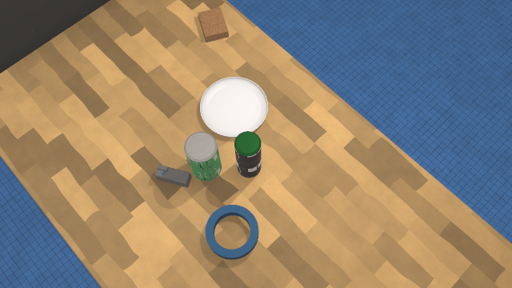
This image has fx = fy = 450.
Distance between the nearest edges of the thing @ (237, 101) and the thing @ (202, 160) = 1.8 inches
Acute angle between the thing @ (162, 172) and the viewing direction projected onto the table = 73 degrees
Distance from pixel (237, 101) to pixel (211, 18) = 9.3 inches
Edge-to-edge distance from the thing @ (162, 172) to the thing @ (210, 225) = 3.4 inches
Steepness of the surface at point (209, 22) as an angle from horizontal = 0 degrees
